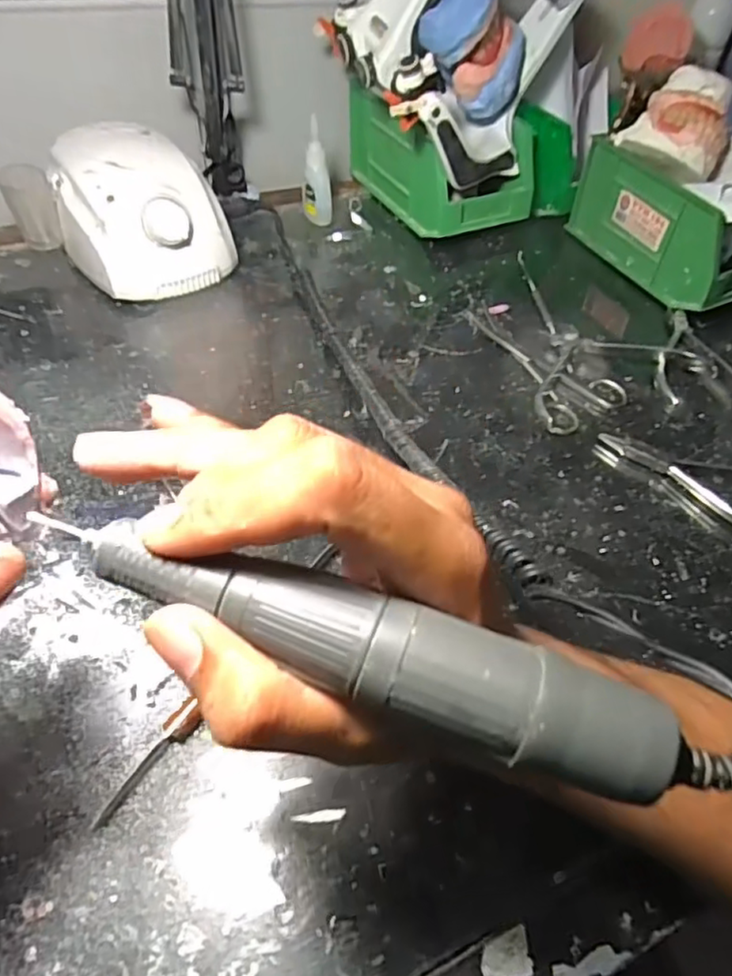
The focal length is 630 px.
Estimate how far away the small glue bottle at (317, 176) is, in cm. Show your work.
Edges: (312, 114), (319, 226)
Real span ≈ 9.8 cm
Span in the image = √((319 - 312)² + (226 - 114)²) = 112 px
Depth = focal length · real span / span in the image = 630 · 9.8 / 112 = 55.1 cm
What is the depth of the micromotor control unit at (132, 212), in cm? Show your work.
Edges: (57, 212), (224, 212)
Real span ≈ 12.7 cm
Span in the image = 224 - 57 = 167 px
Depth = focal length · real span / span in the image = 630 · 12.7 / 167 = 47.9 cm
